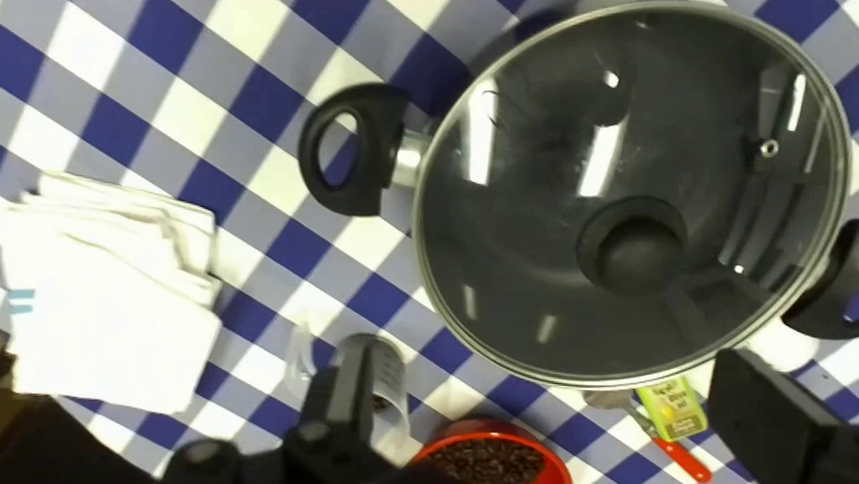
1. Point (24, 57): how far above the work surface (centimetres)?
Its height is 0.0 cm.
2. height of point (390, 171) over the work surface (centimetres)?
Its height is 10.0 cm.
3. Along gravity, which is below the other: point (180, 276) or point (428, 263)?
It's point (180, 276).
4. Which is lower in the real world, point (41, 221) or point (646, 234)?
Point (41, 221) is lower.
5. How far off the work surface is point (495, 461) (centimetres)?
It's 2.1 cm up.
